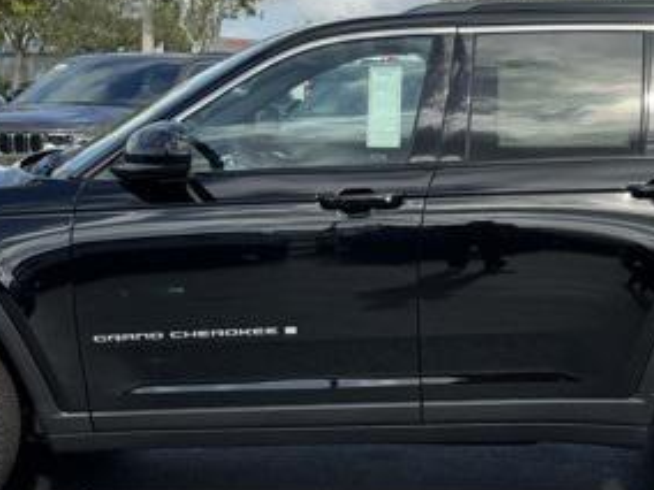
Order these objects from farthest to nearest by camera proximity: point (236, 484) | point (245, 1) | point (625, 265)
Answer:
point (245, 1)
point (236, 484)
point (625, 265)

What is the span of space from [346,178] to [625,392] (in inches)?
46.0

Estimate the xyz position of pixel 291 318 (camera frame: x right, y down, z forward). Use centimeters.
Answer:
(-12, 24, 423)

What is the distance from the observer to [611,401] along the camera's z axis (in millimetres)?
4227

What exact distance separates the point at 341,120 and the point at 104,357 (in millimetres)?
1118

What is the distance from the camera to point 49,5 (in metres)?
51.7

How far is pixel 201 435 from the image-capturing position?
4.31 m

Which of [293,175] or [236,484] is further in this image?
[236,484]

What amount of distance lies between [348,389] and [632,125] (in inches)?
51.2

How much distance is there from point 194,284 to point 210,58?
6.47 meters

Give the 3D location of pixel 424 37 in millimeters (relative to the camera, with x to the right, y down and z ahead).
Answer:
(337, -714, 4369)

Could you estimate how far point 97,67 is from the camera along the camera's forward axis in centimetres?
1153

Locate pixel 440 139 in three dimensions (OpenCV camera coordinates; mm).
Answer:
(383, -356, 4265)

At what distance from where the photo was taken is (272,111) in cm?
439

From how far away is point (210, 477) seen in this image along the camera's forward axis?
5157 mm

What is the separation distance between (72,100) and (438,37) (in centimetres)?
707

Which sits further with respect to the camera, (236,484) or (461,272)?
(236,484)

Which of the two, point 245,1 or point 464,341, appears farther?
point 245,1

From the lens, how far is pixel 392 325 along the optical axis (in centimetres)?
421

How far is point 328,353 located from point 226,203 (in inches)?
23.4

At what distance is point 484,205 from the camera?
4.17 meters

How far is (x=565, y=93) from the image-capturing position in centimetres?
429

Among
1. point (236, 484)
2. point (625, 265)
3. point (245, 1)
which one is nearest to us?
point (625, 265)
